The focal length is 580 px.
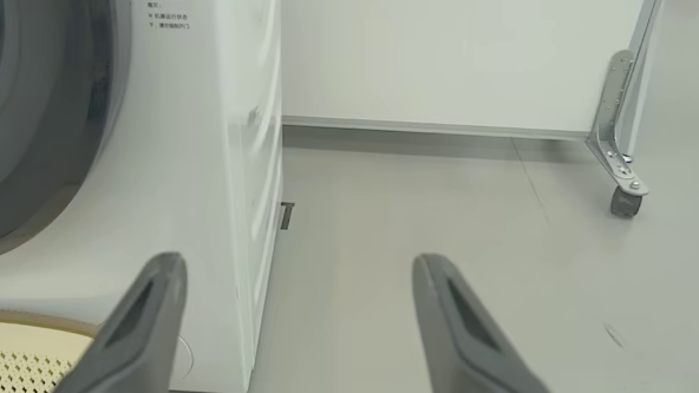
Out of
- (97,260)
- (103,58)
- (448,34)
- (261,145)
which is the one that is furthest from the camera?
(448,34)

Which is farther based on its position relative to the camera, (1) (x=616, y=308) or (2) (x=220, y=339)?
(1) (x=616, y=308)

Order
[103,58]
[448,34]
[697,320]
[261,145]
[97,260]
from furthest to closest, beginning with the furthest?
[448,34], [697,320], [261,145], [97,260], [103,58]

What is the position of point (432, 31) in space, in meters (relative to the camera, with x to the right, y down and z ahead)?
(0.137, -0.281, 1.046)

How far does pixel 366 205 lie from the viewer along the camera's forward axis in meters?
1.032

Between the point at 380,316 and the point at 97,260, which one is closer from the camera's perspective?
the point at 97,260

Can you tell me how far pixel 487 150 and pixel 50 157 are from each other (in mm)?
979

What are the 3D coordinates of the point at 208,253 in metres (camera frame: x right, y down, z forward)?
(-0.128, 0.050, 0.505)

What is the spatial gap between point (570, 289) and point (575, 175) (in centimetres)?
37.3

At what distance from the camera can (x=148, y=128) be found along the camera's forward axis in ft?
1.454

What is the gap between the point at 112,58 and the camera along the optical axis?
1.270ft

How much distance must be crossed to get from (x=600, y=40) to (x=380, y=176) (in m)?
0.431

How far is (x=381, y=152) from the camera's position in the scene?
1.224 meters

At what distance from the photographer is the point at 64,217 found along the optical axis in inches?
18.88

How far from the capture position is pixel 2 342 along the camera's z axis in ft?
1.729

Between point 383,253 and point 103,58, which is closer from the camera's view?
point 103,58

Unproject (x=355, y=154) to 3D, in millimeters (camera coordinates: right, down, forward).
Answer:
(9, -88, 1220)

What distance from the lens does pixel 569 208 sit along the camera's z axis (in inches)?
41.32

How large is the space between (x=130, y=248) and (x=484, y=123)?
0.791 m

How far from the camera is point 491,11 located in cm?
103.0

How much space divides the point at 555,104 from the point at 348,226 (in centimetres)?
44.7

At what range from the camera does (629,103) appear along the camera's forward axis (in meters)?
1.107

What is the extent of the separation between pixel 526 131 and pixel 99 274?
85.8 cm
